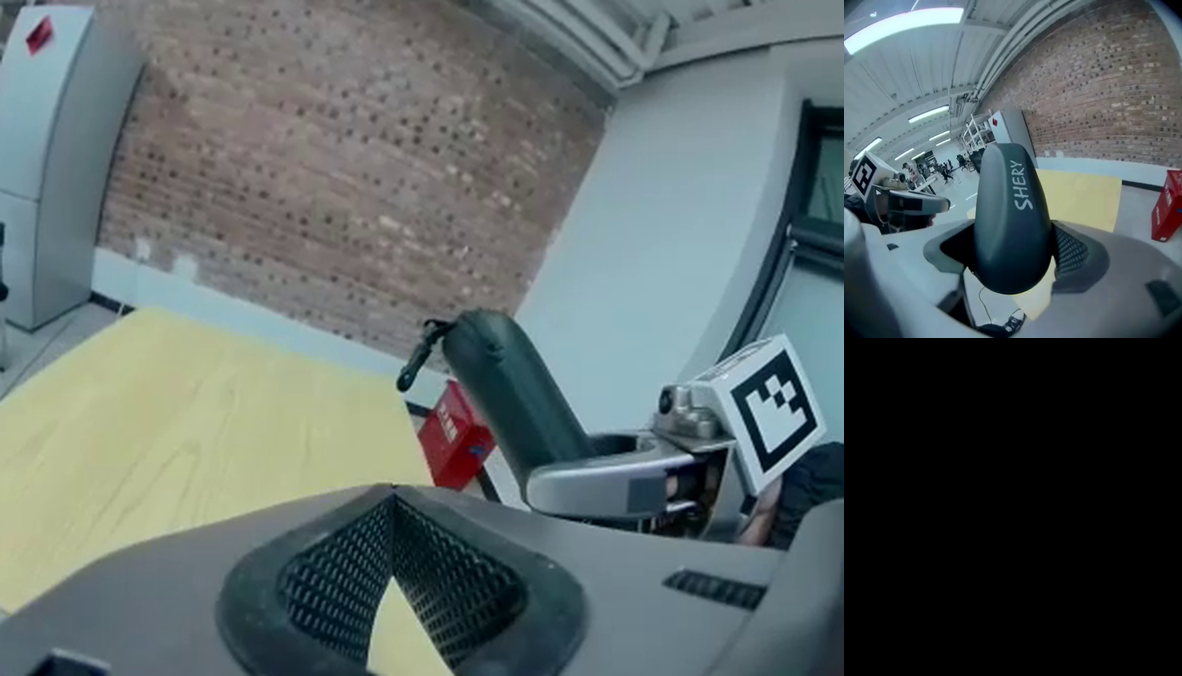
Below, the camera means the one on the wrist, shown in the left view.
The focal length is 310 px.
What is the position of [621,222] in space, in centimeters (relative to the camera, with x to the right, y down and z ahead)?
(105.8, -59.6, 143.9)

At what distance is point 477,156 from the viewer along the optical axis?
1.585 m

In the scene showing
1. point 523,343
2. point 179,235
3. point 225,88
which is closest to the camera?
point 523,343

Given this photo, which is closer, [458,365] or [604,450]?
[458,365]

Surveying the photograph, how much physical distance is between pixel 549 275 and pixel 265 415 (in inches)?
72.36

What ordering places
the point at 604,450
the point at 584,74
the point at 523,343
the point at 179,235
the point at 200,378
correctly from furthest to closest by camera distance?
the point at 584,74 → the point at 179,235 → the point at 200,378 → the point at 604,450 → the point at 523,343

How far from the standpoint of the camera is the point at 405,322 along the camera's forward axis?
189.1 centimetres

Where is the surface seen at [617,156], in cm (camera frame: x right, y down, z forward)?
(119.2, -107.8, 154.6)

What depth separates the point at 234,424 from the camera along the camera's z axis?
1.209ft

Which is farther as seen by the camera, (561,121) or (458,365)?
(561,121)

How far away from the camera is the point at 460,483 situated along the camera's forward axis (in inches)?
53.65

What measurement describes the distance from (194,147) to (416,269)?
1.421 metres

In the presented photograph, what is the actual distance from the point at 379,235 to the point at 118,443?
1570mm

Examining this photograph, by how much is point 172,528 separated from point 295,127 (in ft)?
5.698

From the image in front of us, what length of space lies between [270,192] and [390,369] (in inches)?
50.32

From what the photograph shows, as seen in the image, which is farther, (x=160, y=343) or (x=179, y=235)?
(x=179, y=235)

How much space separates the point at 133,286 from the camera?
1378mm

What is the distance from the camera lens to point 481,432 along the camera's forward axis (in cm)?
125.7

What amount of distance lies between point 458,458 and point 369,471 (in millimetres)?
971

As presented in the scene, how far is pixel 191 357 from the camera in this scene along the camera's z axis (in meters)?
0.440

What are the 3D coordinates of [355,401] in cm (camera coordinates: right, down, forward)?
(-12.6, 12.2, 56.5)

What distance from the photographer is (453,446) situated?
4.226 ft

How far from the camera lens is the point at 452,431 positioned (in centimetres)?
134.6
